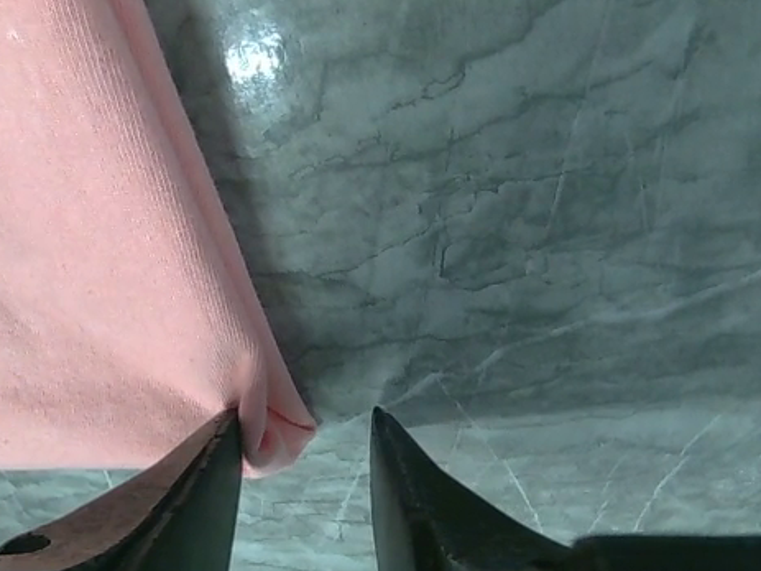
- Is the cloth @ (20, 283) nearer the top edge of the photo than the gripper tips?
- Yes.
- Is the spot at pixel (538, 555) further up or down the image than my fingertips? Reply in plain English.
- In the image, the spot at pixel (538, 555) appears further down.
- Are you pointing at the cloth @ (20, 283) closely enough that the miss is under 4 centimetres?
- no
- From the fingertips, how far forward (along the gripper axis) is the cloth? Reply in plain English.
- 0.7 centimetres.
